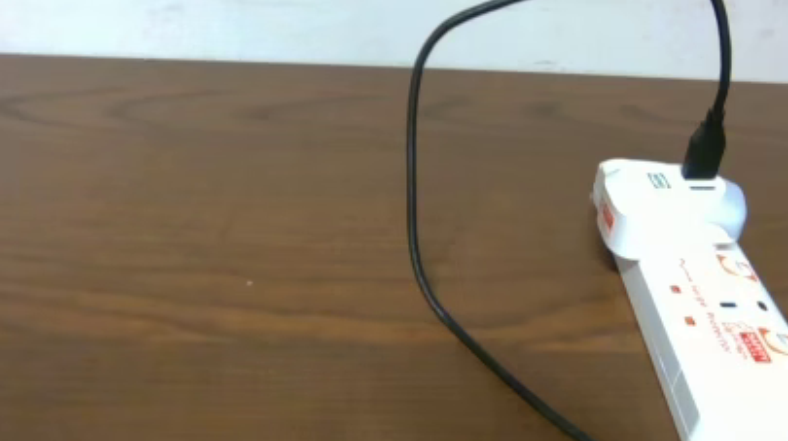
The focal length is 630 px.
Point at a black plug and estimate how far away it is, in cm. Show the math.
Position in the image: (703, 156)
Edges: (697, 179), (716, 113)
Span in the image = √((716 - 697)² + (179 - 113)²) = 69 px
True span ≈ 3.2 cm
Depth = focal length · true span / span in the image = 630 · 3.2 / 69 = 29.2 cm
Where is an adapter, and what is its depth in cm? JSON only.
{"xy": [752, 403], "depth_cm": 23.8}
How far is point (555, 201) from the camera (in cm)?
39.4
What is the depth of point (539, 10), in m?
0.537
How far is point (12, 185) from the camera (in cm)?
40.1
